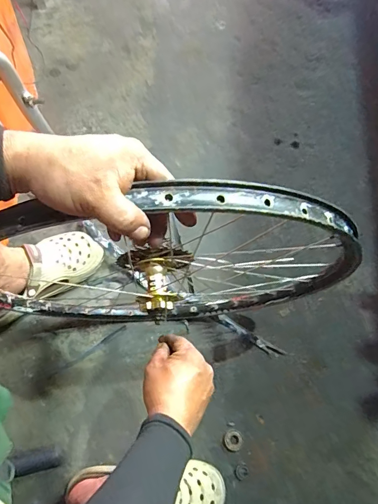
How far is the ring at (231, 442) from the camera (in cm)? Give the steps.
Opposite edges: (233, 429), (233, 452)
True span: about 4.7 cm
Apparent span = 452 - 429 = 23 px
Focal length: about 390 px
Depth = focal length * true span / apparent span = 390 * 4.7 / 23 = 79.7 cm
